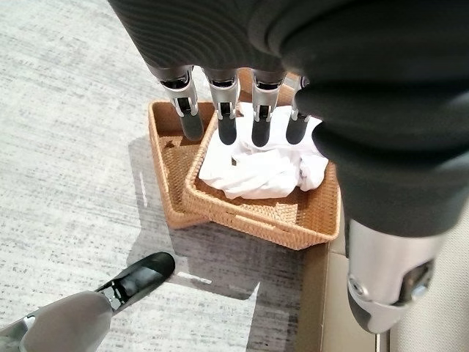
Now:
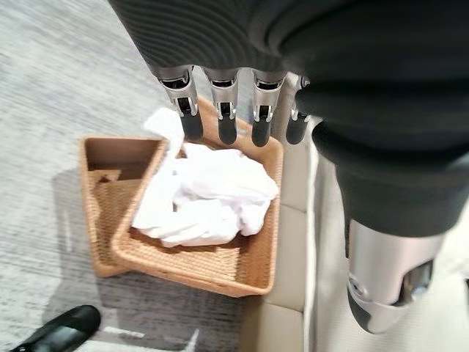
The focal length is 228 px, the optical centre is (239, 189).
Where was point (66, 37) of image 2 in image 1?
hidden
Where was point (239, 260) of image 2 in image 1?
[298, 216]
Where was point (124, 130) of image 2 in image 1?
hidden
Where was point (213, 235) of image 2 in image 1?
[272, 187]
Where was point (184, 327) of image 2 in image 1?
[246, 279]
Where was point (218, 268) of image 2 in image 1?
[279, 220]
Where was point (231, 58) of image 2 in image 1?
on the gripper
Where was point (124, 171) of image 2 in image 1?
[185, 138]
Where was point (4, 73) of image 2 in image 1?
[82, 56]
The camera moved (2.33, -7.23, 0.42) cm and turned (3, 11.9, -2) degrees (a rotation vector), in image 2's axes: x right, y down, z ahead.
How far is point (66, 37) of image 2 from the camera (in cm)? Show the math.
In image 1: hidden, so can't triangulate
Depth by eye ≈ 66.2 cm
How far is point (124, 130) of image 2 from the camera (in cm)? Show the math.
In image 1: hidden, so can't triangulate
Depth by eye ≈ 64.8 cm
